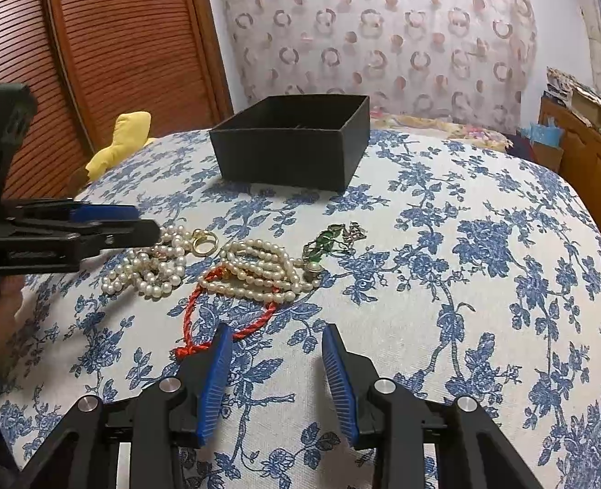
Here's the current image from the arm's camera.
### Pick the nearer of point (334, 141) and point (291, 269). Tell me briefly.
That's point (291, 269).

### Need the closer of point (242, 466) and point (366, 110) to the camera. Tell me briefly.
Point (242, 466) is closest.

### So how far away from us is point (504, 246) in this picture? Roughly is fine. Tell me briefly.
0.17 m or so.

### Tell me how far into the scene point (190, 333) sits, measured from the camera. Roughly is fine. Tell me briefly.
That's 0.15 m.

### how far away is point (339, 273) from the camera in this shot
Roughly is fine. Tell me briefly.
0.17 m from the camera.

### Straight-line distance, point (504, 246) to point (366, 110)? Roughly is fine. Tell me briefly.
0.19 m or so.

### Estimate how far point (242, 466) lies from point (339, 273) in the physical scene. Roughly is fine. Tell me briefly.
Close to 0.12 m.

